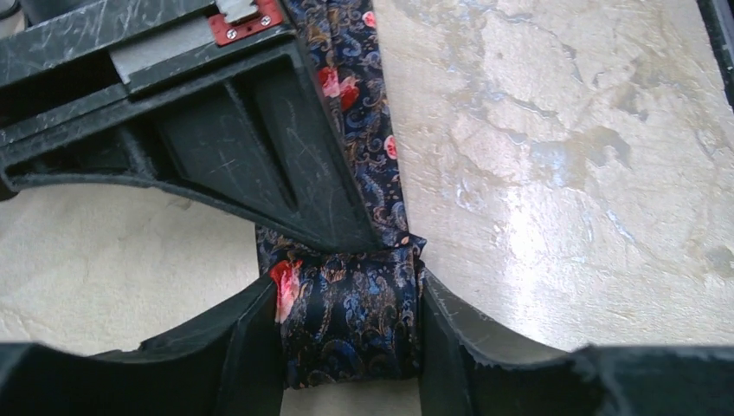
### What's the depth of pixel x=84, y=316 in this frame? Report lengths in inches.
6.3

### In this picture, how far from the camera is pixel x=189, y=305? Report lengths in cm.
16.0

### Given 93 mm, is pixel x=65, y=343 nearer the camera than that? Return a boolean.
false

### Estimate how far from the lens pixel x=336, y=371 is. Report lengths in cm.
12.2

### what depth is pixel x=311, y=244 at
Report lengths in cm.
13.7

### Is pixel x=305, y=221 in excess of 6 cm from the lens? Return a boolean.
true

